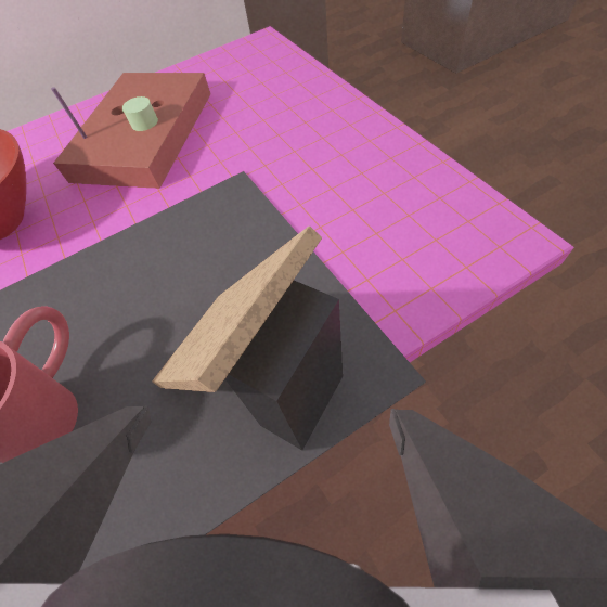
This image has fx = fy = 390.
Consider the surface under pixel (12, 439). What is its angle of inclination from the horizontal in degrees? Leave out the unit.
85
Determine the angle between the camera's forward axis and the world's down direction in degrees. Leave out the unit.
32
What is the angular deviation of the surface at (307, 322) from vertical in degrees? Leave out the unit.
90
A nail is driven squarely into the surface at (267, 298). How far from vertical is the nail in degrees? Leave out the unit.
38
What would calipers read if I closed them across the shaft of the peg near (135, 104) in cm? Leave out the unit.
3.1
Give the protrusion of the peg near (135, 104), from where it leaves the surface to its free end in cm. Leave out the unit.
2.2
